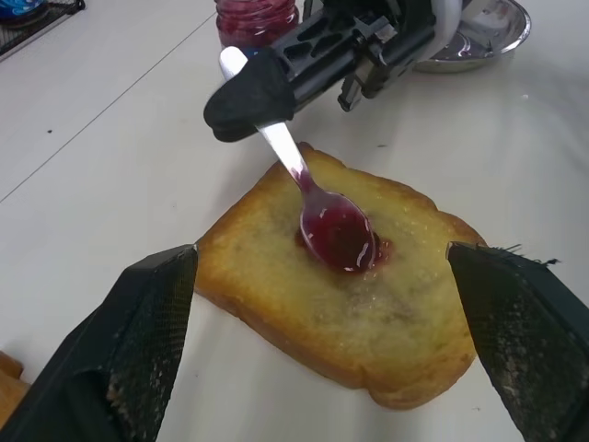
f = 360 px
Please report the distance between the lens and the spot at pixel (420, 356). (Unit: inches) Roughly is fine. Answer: Around 6 inches.
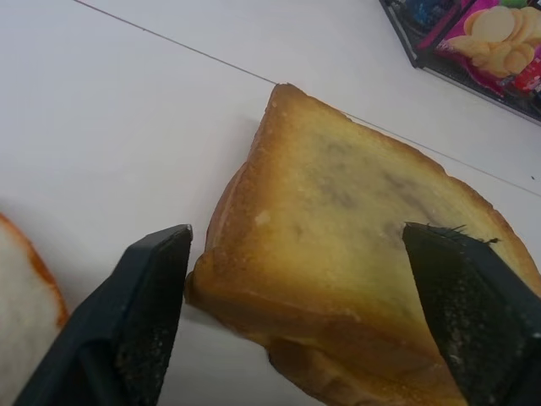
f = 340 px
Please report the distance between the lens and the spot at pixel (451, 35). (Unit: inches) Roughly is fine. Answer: Around 16 inches.
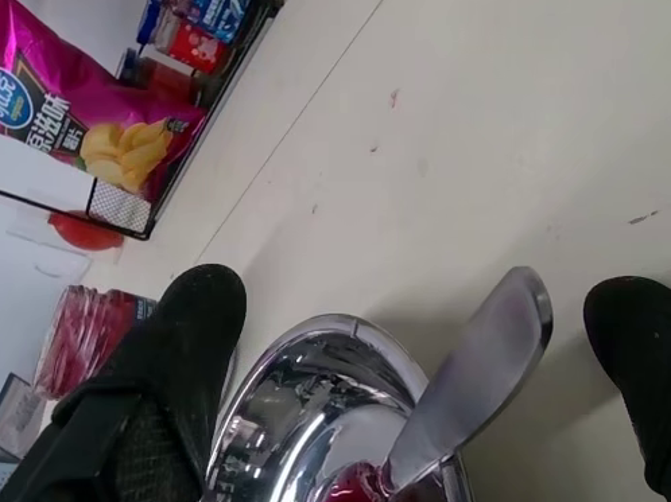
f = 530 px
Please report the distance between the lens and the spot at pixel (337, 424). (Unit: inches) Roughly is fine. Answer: Around 6 inches.
